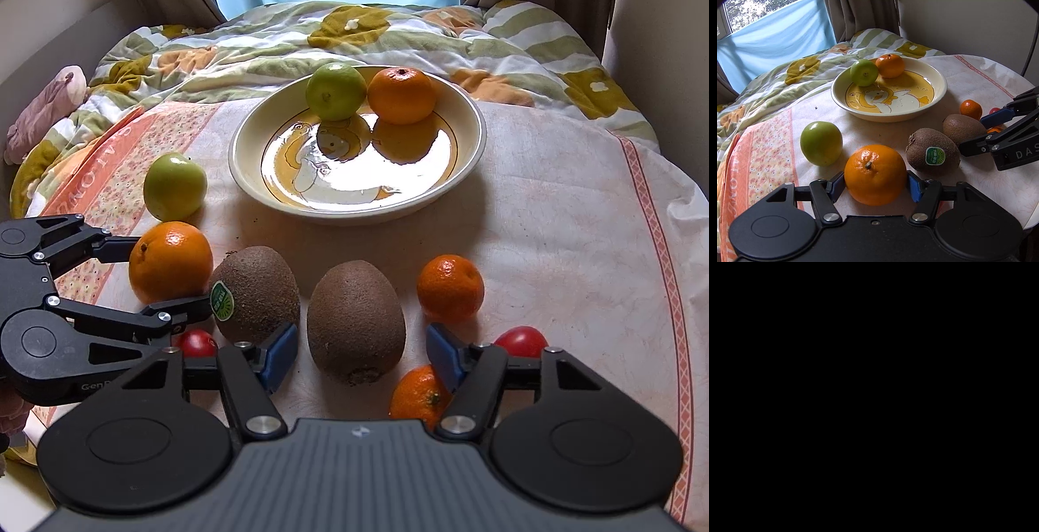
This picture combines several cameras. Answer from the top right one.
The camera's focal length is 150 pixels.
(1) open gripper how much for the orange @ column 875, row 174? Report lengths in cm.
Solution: 5.5
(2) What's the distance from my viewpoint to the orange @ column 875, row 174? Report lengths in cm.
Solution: 11.7
